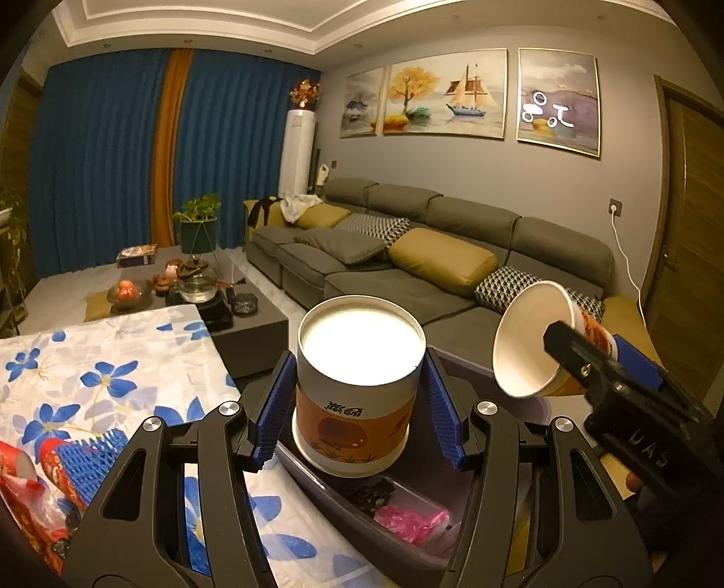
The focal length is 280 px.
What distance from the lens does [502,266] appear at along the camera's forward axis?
1.488 m

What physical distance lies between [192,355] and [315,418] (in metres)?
0.326

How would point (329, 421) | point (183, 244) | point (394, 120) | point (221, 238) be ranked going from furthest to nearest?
1. point (221, 238)
2. point (394, 120)
3. point (183, 244)
4. point (329, 421)

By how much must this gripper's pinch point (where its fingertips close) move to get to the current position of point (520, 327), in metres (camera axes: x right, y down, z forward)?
(0.105, -0.009, 0.026)

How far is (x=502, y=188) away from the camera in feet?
5.215

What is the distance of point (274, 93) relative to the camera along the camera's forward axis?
2.610 metres

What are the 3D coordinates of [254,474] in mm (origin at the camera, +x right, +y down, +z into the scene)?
(-97, 174, 200)

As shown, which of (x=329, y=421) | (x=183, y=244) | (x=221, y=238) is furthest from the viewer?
(x=221, y=238)

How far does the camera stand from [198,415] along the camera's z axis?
0.247m

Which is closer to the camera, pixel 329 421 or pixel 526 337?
pixel 329 421

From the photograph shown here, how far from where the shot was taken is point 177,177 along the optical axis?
233.0 centimetres

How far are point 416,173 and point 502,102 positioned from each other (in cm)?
94.3

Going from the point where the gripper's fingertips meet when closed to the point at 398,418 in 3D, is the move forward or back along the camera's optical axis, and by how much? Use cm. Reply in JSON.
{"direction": "back", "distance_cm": 2.5}

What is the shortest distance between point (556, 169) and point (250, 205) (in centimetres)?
258.1

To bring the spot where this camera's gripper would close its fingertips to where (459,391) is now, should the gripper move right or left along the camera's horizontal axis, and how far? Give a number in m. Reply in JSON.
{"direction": "right", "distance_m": 0.034}

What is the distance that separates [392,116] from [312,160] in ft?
4.343

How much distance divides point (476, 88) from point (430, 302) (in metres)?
1.660

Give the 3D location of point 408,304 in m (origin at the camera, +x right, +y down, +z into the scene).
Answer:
(0.228, 0.072, 1.251)

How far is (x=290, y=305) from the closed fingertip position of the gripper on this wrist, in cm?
179.8

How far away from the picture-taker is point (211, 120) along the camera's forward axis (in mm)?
2310

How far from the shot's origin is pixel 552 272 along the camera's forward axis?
127.2 centimetres

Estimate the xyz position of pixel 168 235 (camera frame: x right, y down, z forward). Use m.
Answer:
(-2.099, -0.583, 2.478)

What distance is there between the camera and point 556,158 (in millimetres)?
1259

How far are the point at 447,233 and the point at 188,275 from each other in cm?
157.5

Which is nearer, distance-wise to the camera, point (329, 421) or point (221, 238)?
point (329, 421)

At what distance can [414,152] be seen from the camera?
2.085 m

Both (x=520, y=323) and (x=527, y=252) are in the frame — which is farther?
(x=527, y=252)
